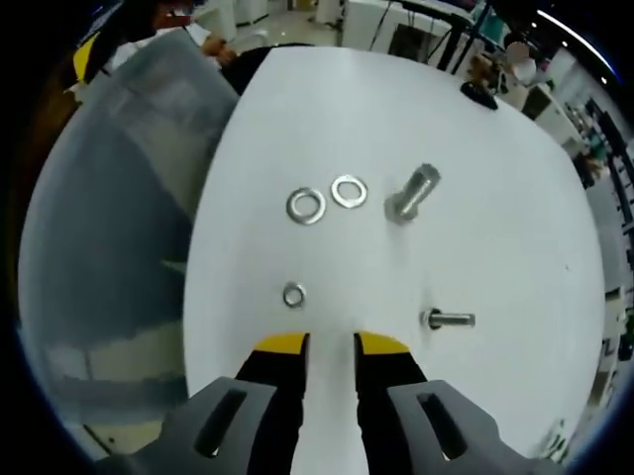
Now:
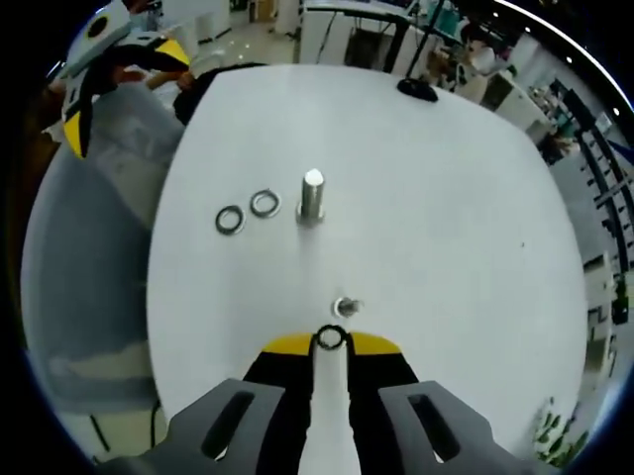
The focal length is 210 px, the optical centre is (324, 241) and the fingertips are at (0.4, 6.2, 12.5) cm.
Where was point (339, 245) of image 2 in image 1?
[417, 247]
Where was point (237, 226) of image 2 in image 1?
[313, 214]
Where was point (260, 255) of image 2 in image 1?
[342, 252]
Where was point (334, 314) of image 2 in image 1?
[422, 324]
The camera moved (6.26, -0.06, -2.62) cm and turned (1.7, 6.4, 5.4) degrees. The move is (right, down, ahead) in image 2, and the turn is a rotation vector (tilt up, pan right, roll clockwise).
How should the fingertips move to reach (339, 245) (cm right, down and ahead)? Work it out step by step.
Same point in image 1: (417, 247)
Lens distortion: too large to triangulate
Depth by eye ≈ 21.9 cm
Right of the camera = (x - centre x) * depth / focal length = (339 - 324) * 21.9 / 210 = 1.6 cm
Down from the camera = (y - centre y) * depth / focal length = (245 - 241) * 21.9 / 210 = 0.4 cm
Offset = (right, down, depth) - fingertips = (1.6, 0.4, 21.9) - (0.4, 6.2, 12.5) = (1.2, -5.8, 9.4) cm
If I closed now, would that point be between the fingertips? no
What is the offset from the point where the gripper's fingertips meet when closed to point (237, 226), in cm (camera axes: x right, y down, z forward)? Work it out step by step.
Same point in image 1: (313, 214)
Lens distortion: too large to triangulate
Depth by eye ≈ 21.2 cm
Right of the camera ≈ -9.4 cm
Down from the camera ≈ -1.6 cm
Offset = (right, down, depth) - fingertips = (-9.4, -1.6, 21.2) - (0.4, 6.2, 12.5) = (-9.8, -7.8, 8.7) cm
If I closed now, would that point be between the fingertips? no
